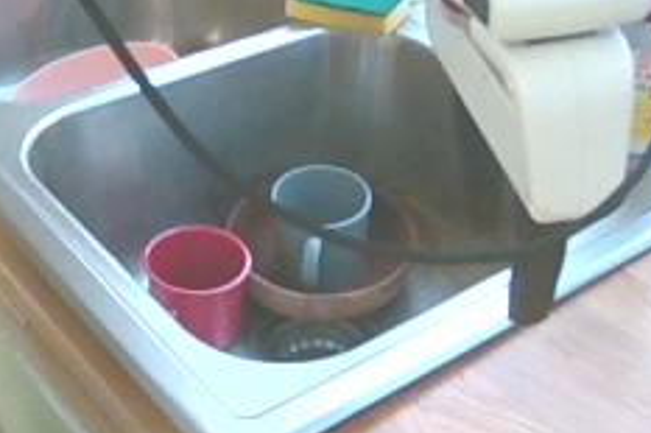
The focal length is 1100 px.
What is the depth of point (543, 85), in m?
0.426
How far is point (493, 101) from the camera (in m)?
0.494
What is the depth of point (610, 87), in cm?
42.9
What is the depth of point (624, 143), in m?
0.439
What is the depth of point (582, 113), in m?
0.431
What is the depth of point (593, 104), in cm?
43.0
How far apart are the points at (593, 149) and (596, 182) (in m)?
0.015
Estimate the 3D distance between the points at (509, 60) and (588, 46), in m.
0.030
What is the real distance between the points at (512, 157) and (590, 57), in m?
0.065
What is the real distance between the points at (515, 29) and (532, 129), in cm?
4.1
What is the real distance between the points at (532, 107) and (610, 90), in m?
0.031
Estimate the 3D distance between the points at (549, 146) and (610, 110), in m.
0.027
